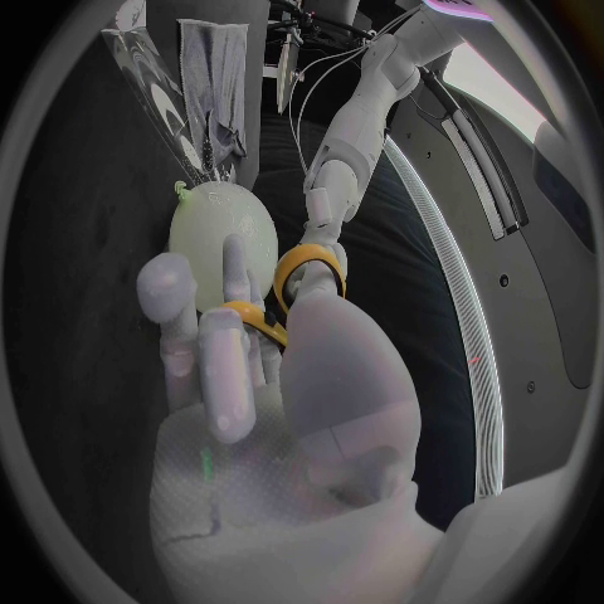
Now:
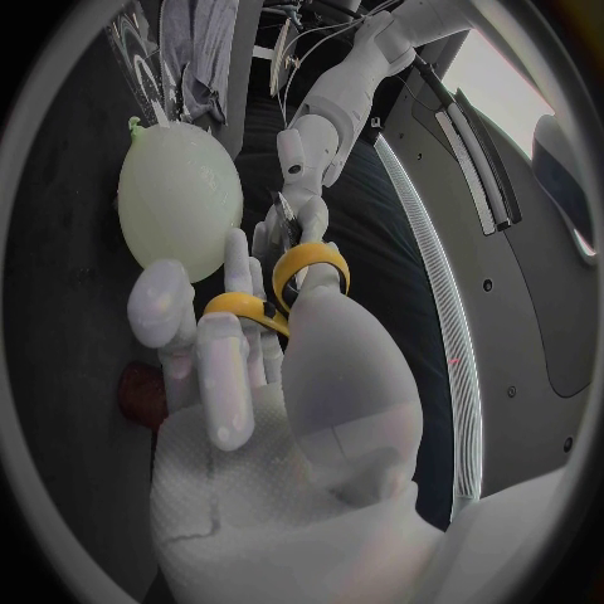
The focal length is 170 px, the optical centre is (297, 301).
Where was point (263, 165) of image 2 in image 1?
[278, 182]
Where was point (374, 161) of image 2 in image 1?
[384, 164]
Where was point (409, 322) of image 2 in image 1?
[428, 324]
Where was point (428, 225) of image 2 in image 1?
[442, 224]
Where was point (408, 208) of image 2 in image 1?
[421, 208]
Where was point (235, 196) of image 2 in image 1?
[274, 245]
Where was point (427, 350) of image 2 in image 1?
[446, 351]
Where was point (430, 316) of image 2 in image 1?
[449, 316]
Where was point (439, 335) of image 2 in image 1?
[459, 335]
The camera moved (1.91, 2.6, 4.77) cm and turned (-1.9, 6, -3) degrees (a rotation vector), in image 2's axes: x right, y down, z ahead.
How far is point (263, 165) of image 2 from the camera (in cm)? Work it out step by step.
Match in image 1: (278, 182)
Lens distortion: too large to triangulate
Estimated depth ≈ 112.4 cm
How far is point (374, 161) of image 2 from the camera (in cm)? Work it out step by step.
Match in image 1: (384, 164)
Lens distortion: too large to triangulate
Estimated depth ≈ 188.7 cm
